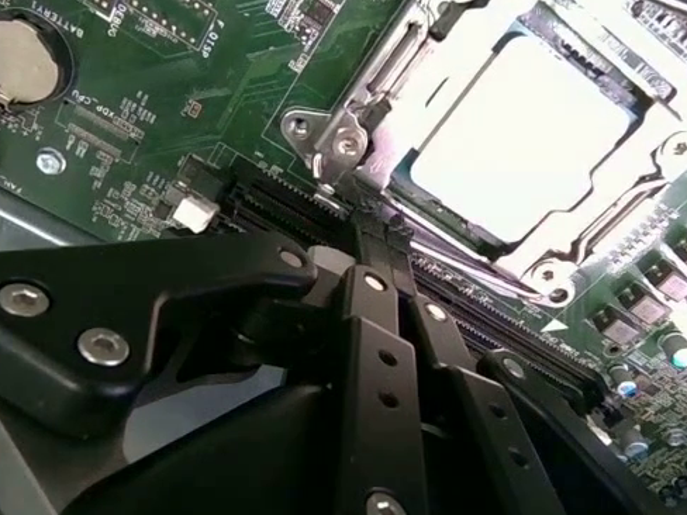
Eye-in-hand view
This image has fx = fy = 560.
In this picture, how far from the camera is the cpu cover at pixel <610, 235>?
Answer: about 0.157 metres
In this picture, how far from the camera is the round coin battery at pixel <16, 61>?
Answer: about 0.133 metres
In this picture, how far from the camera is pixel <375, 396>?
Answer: about 0.081 metres
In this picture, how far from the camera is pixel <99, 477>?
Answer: about 0.066 metres
